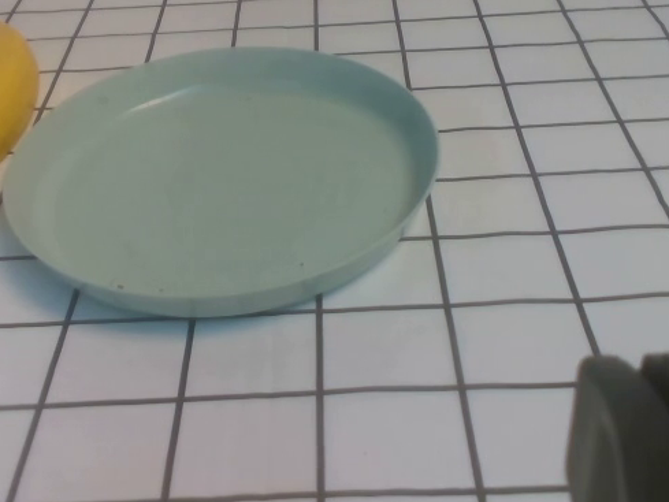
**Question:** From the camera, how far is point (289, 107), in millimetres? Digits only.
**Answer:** 448

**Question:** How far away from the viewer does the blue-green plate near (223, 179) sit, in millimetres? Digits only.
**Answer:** 400

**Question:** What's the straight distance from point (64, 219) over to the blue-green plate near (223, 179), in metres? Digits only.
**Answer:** 0.075

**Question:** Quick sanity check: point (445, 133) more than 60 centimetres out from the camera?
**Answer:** no

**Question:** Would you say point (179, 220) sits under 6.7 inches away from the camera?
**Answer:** no

